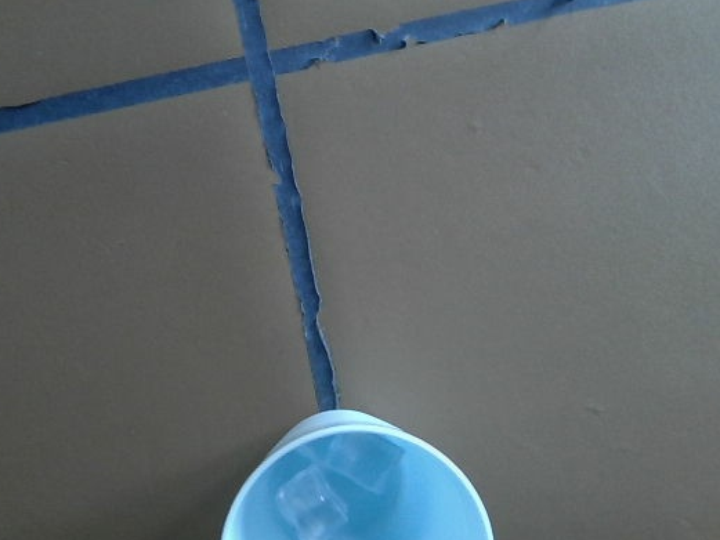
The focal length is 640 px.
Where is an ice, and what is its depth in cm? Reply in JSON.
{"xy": [313, 508], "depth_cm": 25.8}
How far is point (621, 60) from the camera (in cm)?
25.7
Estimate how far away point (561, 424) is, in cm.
26.4
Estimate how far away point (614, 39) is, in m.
0.26
